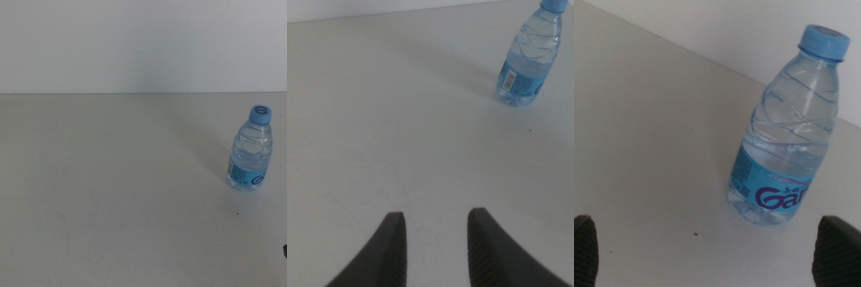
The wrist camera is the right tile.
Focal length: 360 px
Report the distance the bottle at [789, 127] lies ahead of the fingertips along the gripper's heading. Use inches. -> Around 5.9 in forward.
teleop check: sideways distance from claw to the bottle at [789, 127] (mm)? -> I'd say 67 mm to the right.
